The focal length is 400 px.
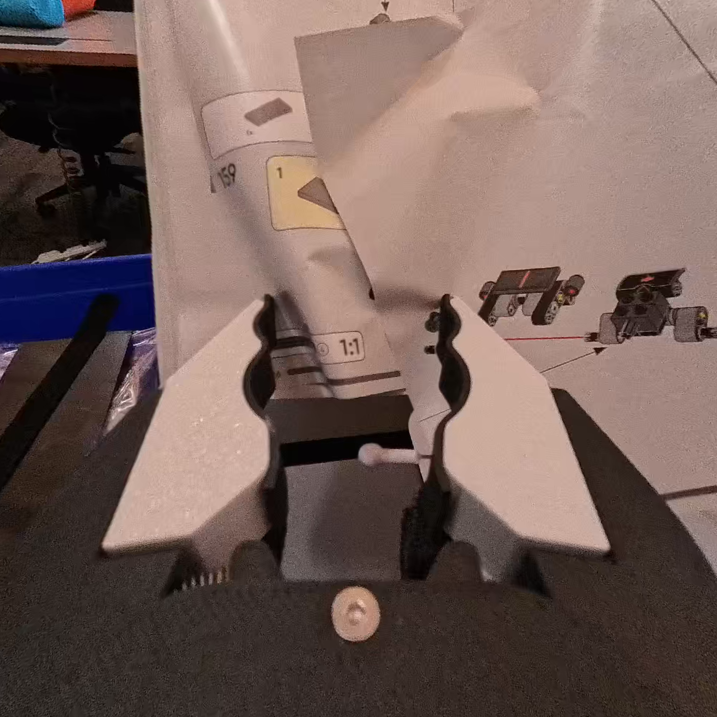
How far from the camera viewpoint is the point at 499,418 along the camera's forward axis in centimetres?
8.3

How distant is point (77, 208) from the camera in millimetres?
1765

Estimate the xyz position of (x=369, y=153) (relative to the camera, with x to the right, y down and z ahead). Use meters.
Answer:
(0.003, -0.072, 0.134)

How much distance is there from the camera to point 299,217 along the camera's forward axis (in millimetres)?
131

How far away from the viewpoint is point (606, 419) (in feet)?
0.464

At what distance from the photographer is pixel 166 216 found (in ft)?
0.436

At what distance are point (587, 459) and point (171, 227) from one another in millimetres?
138

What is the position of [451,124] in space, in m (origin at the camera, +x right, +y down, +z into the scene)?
(0.032, -0.083, 0.135)

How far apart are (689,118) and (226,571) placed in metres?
0.180

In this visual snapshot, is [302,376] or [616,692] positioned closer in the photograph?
[616,692]

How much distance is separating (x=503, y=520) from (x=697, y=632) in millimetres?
25

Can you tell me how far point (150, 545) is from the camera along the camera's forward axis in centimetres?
6.2

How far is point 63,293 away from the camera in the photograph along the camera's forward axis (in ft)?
1.030

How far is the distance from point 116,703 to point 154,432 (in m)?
0.045

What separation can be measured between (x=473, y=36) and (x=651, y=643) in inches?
6.82

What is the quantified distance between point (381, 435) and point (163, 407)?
26.7cm

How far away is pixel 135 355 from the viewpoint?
29.7cm

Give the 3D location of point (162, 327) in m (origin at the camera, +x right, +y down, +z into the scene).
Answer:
(-0.068, -0.011, 0.136)

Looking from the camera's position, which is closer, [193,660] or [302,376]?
[193,660]

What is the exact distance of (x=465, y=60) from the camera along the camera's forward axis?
13.5cm
